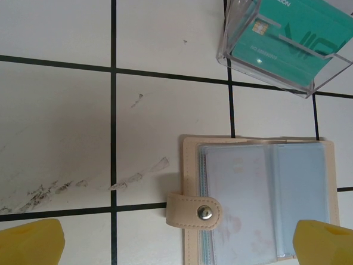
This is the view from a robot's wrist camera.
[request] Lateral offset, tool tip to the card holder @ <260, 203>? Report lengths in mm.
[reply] right: 68 mm
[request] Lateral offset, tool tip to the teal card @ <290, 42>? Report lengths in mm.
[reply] right: 87 mm
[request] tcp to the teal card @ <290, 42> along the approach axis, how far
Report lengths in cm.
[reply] 12.9 cm
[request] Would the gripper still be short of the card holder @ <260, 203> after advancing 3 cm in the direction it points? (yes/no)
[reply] yes
